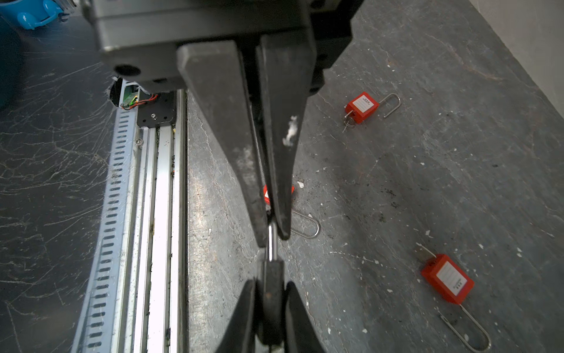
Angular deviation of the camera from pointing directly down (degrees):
21 deg
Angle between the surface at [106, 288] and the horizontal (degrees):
0 deg
